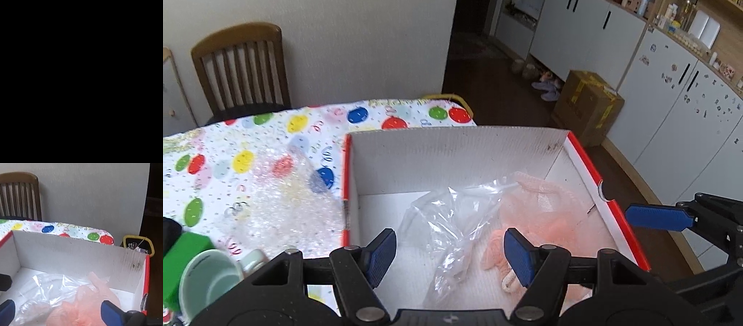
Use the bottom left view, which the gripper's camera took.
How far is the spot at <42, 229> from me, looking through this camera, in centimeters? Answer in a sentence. The depth of the spot at <42, 229> is 54.5 centimeters.
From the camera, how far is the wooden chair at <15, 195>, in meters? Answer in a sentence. Looking through the camera, the wooden chair at <15, 195> is about 1.230 meters away.
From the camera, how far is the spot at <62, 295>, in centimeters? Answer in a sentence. Seen from the camera, the spot at <62, 295> lies at a depth of 33.3 centimeters.
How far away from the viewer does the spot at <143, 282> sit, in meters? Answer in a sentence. Looking through the camera, the spot at <143, 282> is about 0.261 meters away.
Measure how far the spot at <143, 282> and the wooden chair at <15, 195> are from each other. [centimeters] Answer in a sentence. In the real scene, the spot at <143, 282> and the wooden chair at <15, 195> are separated by 121.6 centimeters, point to point.
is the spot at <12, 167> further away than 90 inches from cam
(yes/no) no
